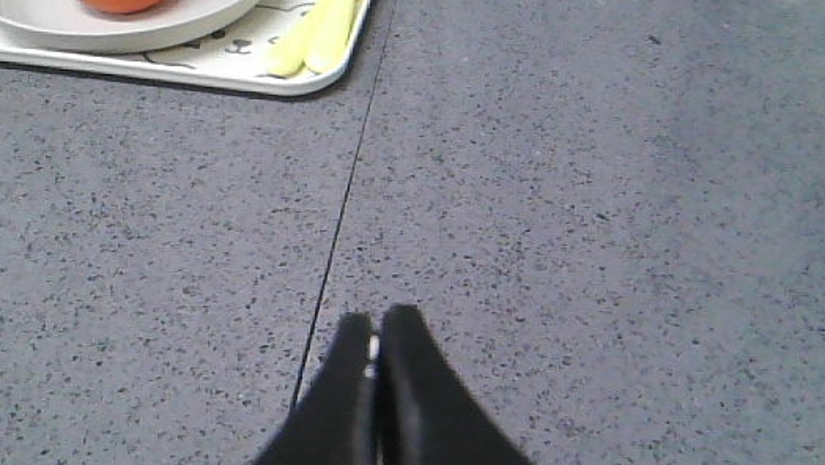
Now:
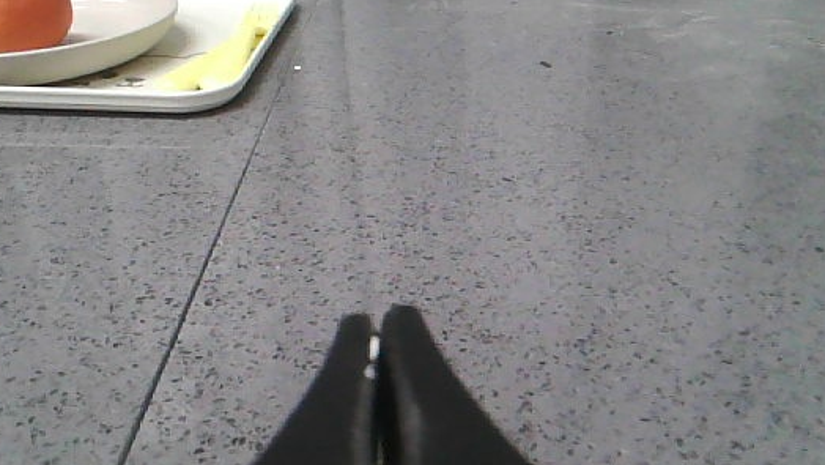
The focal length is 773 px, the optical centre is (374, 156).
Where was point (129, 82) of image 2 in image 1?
[237, 47]
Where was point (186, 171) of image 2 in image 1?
[296, 178]
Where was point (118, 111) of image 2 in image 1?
[230, 89]
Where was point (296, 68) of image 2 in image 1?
[397, 31]
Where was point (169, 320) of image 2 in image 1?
[288, 377]
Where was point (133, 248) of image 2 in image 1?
[252, 281]
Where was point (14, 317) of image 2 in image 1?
[158, 360]
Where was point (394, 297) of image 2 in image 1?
[487, 369]
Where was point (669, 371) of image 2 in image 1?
out of view
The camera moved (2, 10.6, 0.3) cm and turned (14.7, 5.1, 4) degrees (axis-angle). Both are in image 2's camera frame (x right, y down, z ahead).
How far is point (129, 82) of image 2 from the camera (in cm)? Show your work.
Same point in image 1: (237, 47)
Lens distortion: small
Corrected for the turn = (237, 47) rotated by (-14.7, -5.1, -4) degrees = (164, 259)
Disparity in y = 259 - 82 = 177 px
Pixels from centre = 259 - 156 = 103 px
Depth = (focal length * move down - pixels from centre * move ahead) / disparity = (773 * 10.6 - 103 * 0.3) / 177 = (8193.8 - 30.9) / 177 = 8162.9 / 177 = 46.1 cm
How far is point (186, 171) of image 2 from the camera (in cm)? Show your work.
Same point in image 1: (296, 178)
Lens distortion: small
Corrected for the turn = (296, 178) rotated by (-14.7, -5.1, -4) degrees = (229, 392)
Disparity in y = 392 - 171 = 221 px
Pixels from centre = 392 - 156 = 236 px
Depth = (focal length * move down - pixels from centre * move ahead) / disparity = (773 * 10.6 - 236 * 0.3) / 221 = (8193.8 - 70.8) / 221 = 8123 / 221 = 36.8 cm
